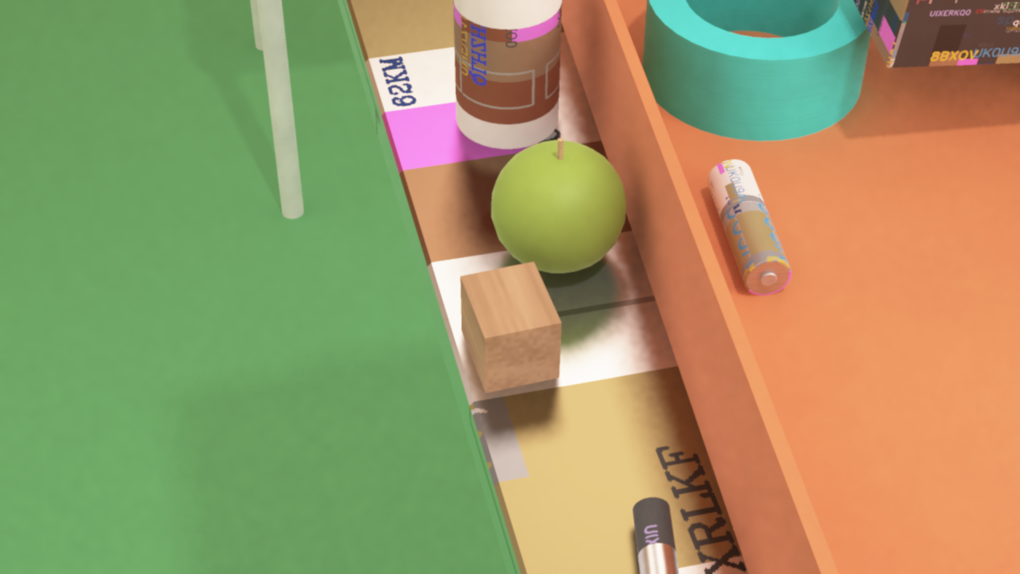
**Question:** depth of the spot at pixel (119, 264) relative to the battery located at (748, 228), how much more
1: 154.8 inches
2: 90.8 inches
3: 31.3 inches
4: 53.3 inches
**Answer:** 4: 53.3 inches

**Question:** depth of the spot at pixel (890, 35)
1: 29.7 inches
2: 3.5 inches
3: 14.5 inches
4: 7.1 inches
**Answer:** 1: 29.7 inches

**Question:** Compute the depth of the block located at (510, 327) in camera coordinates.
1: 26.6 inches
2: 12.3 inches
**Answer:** 1: 26.6 inches

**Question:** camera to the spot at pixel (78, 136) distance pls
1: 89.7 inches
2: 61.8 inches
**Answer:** 1: 89.7 inches

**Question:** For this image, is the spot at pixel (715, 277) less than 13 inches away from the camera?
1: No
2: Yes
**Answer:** 1: No

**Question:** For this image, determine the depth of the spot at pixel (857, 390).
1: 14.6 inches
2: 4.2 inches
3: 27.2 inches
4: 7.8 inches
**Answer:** 3: 27.2 inches

